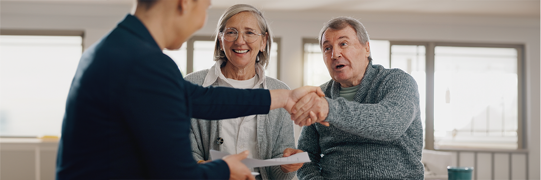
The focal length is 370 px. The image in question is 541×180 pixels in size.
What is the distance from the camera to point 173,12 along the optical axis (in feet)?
2.52

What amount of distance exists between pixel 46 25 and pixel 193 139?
4.88 m

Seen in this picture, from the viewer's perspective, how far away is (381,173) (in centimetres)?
131

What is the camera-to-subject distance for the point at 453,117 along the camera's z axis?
5543mm

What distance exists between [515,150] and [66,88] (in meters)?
6.81

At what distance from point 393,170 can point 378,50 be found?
15.0 ft

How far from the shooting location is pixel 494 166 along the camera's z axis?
18.0 feet

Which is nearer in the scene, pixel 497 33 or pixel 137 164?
pixel 137 164

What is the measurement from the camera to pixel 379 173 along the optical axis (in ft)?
4.30

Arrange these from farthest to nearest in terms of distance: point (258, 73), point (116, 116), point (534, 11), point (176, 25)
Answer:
1. point (534, 11)
2. point (258, 73)
3. point (176, 25)
4. point (116, 116)

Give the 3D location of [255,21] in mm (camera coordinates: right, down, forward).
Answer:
(-67, -316, 1680)

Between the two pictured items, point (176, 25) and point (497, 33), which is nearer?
point (176, 25)

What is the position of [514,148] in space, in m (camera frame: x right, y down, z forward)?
(3.76, 0.91, 5.62)

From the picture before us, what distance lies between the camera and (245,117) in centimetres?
161

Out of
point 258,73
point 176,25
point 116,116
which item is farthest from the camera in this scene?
point 258,73

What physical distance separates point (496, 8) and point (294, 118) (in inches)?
197

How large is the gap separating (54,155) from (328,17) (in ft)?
14.7

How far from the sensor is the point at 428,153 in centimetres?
433

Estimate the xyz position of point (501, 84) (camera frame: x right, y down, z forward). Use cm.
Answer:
(358, -8, 566)

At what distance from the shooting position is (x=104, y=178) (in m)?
0.67

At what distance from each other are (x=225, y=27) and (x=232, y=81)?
256mm

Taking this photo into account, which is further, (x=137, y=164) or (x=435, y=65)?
(x=435, y=65)

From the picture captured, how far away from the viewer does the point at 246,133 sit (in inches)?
63.0
